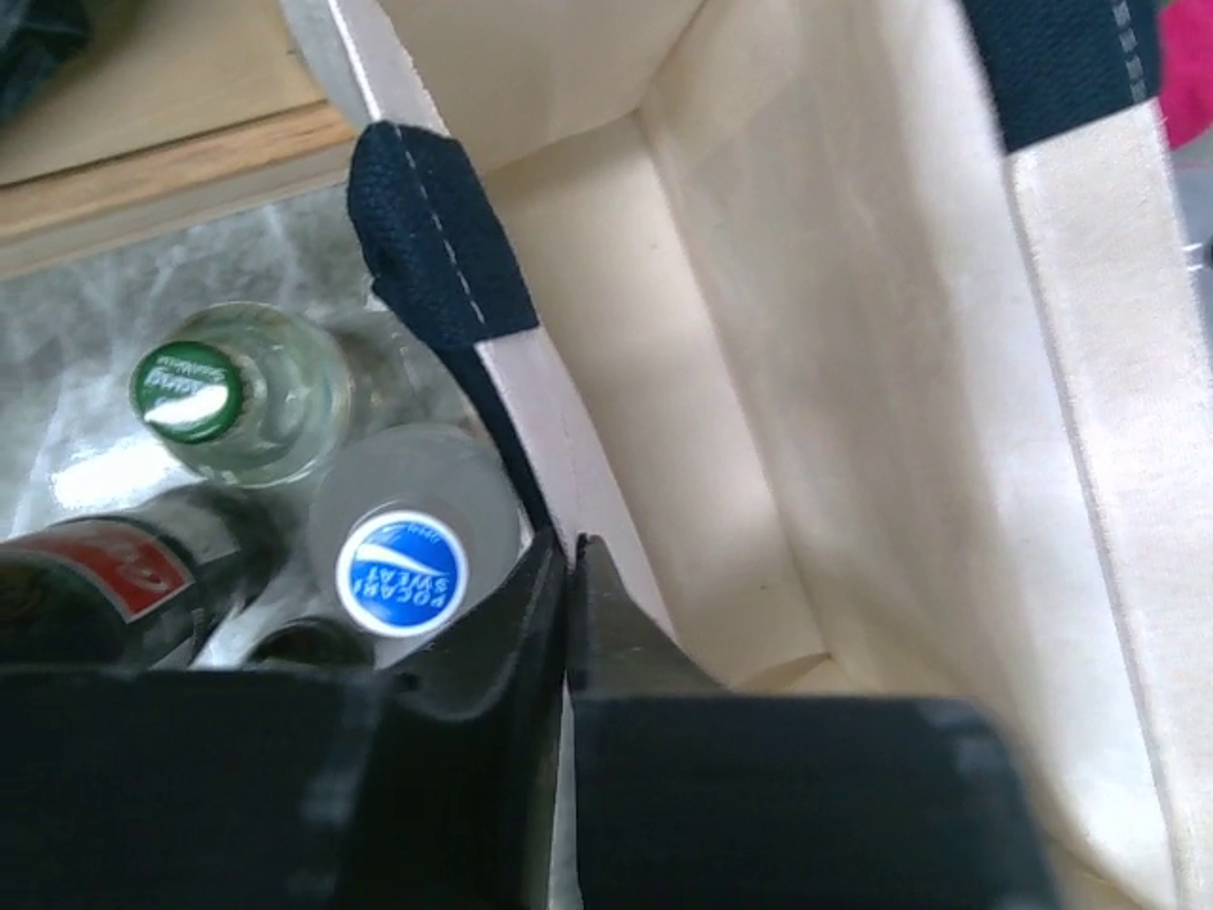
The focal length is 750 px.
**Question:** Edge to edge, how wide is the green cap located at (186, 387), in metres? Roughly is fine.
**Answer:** 0.03 meters

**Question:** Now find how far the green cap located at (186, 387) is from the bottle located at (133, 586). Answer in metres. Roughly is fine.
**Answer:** 0.06 meters

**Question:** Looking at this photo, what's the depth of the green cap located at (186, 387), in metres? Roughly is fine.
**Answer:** 0.19 meters

